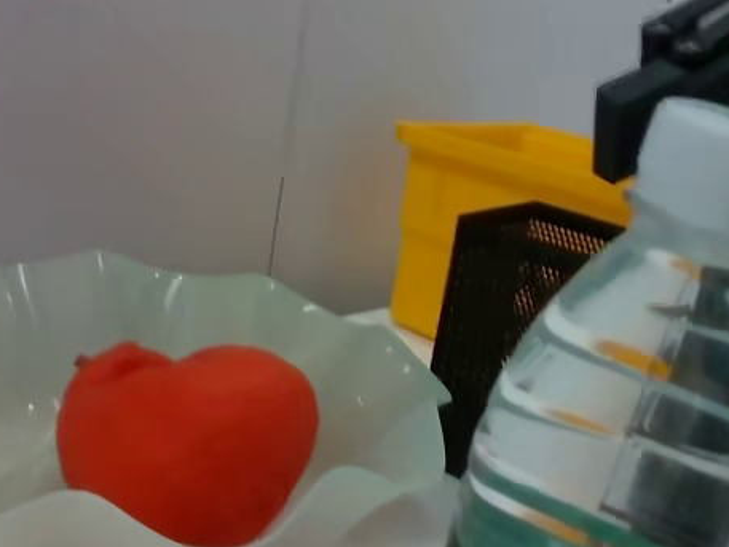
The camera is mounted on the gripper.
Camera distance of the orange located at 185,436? About 29.1 cm
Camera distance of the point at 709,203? About 19.6 cm
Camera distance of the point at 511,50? About 68.7 cm
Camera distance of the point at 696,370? About 18.8 cm
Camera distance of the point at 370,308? About 66.7 cm
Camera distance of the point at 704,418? About 18.6 cm
